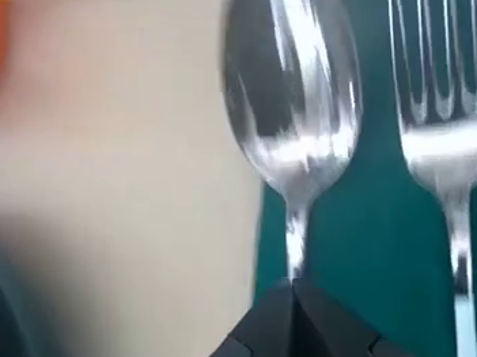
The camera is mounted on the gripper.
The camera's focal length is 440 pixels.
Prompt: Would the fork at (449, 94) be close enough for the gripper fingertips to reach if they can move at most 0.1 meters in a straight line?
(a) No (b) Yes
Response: b

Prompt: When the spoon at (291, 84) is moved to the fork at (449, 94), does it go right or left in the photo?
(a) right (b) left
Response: a

